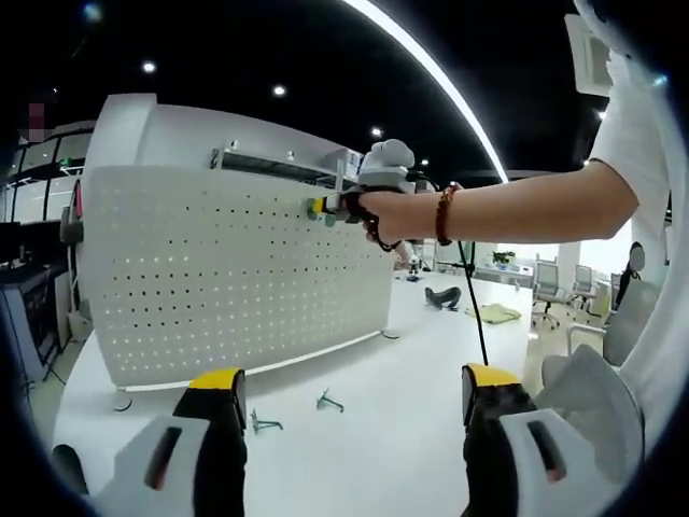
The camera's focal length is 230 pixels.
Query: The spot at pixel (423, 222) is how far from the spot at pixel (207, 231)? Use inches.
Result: approx 12.3 in
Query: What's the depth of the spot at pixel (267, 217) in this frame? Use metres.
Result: That's 0.376 m.
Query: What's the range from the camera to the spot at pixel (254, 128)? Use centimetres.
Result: About 244.5 cm from the camera.
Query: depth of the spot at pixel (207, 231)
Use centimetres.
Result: The depth is 30.5 cm.
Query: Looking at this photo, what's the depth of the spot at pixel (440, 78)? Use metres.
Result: I'd say 1.452 m.
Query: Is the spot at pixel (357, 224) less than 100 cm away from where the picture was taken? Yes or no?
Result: Yes
